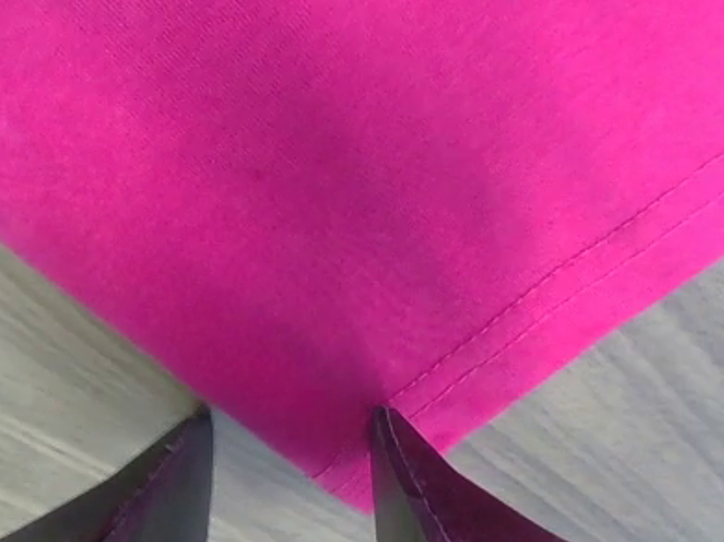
From the lens, point [297, 58] is about 11.2 cm away.
From the lens, point [21, 115] is about 10.7 cm away.
From the lens, point [278, 378] is about 14.4 cm away.
From the lens, point [417, 341] is about 14.6 cm away.
From the lens, point [345, 467] is about 16.1 cm away.
From the lens, point [376, 126] is about 12.1 cm away.
As far as I can tell, point [265, 82] is 11.3 cm from the camera.
